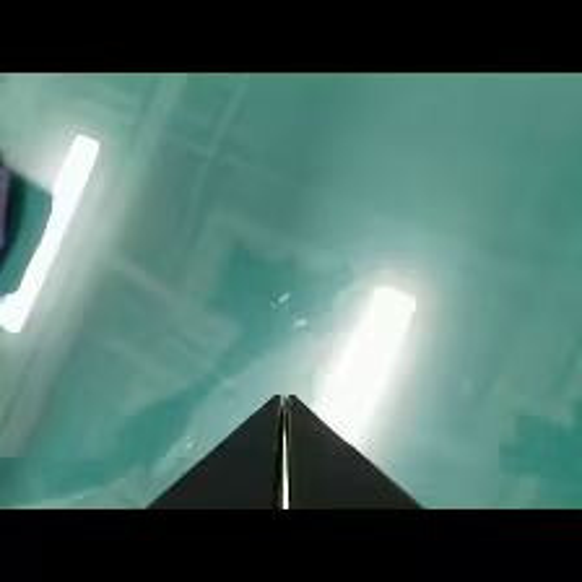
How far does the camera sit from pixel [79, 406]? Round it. around 61 centimetres
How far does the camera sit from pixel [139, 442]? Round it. around 58 centimetres
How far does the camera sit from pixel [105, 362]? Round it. around 61 centimetres
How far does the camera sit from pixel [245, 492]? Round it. around 11 centimetres
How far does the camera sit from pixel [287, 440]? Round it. around 14 centimetres
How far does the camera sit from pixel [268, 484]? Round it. around 13 centimetres
